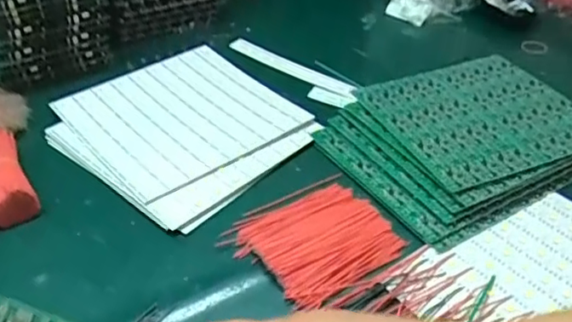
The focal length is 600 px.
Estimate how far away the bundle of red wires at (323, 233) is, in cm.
52.7
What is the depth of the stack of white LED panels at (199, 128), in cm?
65.4
